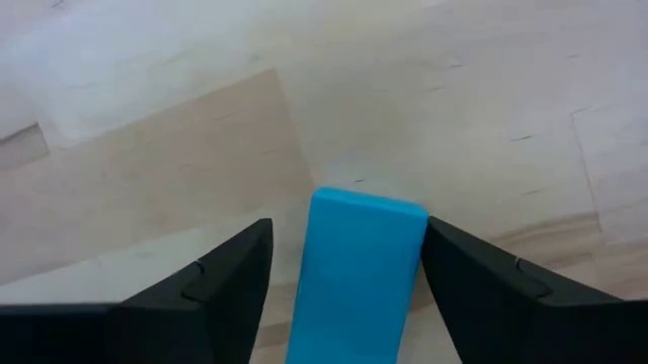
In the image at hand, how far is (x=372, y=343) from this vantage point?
0.103 metres

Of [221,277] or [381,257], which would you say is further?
[381,257]

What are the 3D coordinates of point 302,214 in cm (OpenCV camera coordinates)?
(-0.8, 1.2, 12.2)

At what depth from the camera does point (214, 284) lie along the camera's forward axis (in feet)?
0.212

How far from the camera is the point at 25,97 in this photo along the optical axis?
0.131 m

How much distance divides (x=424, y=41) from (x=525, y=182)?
5.7 cm

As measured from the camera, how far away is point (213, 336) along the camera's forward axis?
62 millimetres

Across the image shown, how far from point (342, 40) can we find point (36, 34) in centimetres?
11.9

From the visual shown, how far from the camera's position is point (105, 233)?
0.135 m

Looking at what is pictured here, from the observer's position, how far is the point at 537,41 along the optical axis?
10.1cm

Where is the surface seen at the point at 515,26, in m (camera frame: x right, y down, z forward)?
(0.060, -0.048, 0.102)

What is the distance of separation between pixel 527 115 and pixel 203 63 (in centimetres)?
11.2

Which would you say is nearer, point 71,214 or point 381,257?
point 381,257

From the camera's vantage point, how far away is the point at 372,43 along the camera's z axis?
10.9 centimetres

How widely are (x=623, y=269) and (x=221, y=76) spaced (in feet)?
0.496

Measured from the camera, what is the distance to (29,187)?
0.138 m

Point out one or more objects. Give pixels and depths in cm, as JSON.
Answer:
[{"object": "partly hidden blue block", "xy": [356, 265], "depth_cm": 10.0}]

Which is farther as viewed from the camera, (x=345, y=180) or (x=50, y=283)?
(x=50, y=283)
